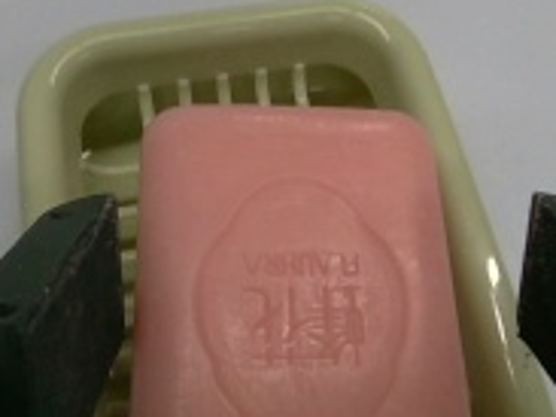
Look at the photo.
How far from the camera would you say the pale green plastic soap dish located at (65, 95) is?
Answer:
12.9 cm or so.
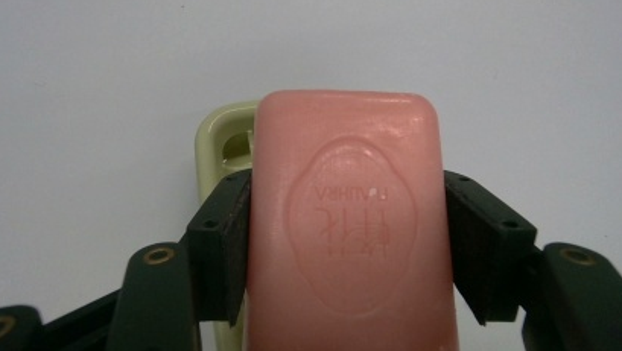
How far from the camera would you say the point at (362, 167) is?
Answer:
8.1 cm or so.
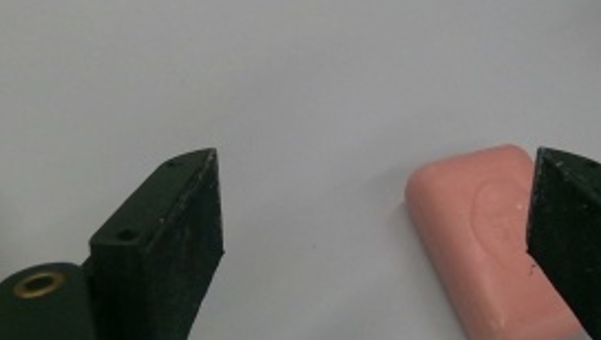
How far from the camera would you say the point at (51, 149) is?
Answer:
22.3 cm or so.
